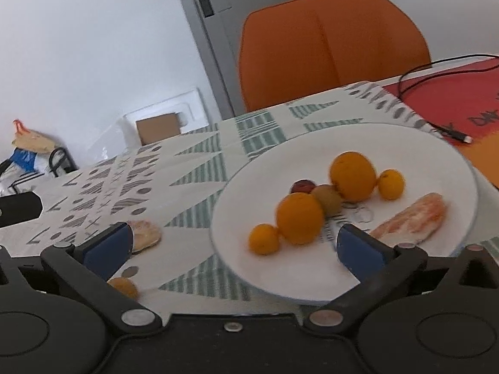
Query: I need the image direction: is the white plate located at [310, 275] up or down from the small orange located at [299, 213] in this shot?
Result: down
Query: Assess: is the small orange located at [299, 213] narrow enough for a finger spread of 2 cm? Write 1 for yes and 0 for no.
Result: 0
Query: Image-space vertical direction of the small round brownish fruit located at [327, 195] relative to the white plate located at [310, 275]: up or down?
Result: up
